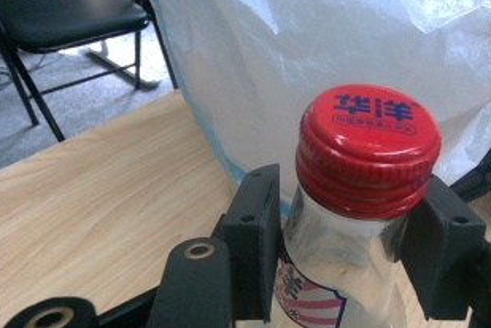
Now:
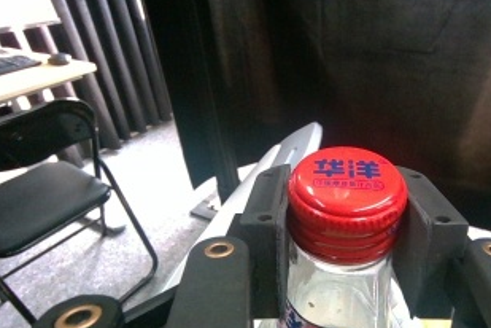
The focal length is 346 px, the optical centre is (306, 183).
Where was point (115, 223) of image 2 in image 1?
[149, 77]
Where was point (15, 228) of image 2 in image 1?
[46, 26]
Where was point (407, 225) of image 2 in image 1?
on the gripper
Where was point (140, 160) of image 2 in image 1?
hidden
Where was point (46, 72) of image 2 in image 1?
out of view
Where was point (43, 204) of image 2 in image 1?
[78, 13]
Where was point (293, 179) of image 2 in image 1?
moved
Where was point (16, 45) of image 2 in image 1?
out of view
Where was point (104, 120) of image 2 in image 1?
out of view
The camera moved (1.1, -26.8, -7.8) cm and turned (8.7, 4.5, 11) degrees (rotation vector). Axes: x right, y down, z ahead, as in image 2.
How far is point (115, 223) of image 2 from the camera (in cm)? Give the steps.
In image 1: (149, 77)
Lens distortion: small
Corrected for the turn = (149, 77) rotated by (-8.7, -4.5, -11) degrees = (107, 163)
Shift in y = 163 − 223 = -60 px
Pixels from centre = 163 − 183 = -20 px
Depth = (focal length × move down − pixels from centre × move ahead) ÷ shift = (346 × (-26.8) − (-20) × (-7.8)) ÷ (-60) = (-9272.8 − 156) ÷ (-60) = -9428.8 ÷ (-60) = 157.1 cm
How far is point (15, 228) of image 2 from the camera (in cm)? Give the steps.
In image 1: (46, 26)
Lens distortion: small
Corrected for the turn = (46, 26) rotated by (-8.7, -4.5, -11) degrees = (-7, 132)
Shift in y = 132 − 228 = -96 px
Pixels from centre = 132 − 183 = -51 px
Depth = (focal length × move down − pixels from centre × move ahead) ÷ shift = (346 × (-26.8) − (-51) × (-7.8)) ÷ (-96) = (-9272.8 − 397.8) ÷ (-96) = -9670.6 ÷ (-96) = 100.7 cm
